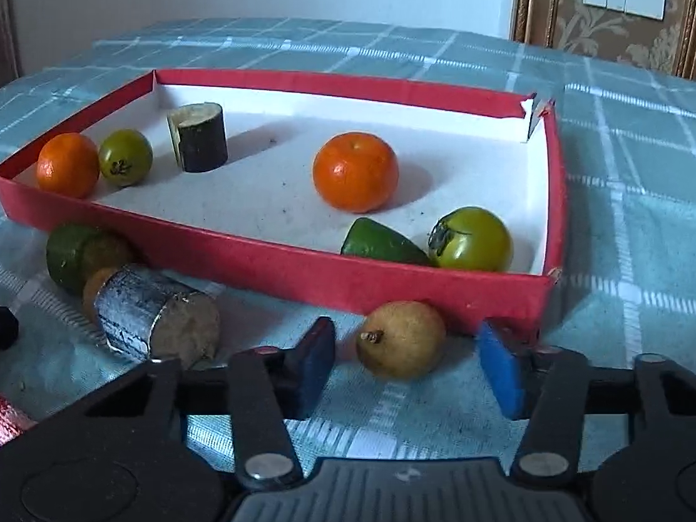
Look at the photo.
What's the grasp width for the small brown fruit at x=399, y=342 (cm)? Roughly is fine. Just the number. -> 3
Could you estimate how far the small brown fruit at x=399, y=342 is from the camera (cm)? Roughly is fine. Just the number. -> 15
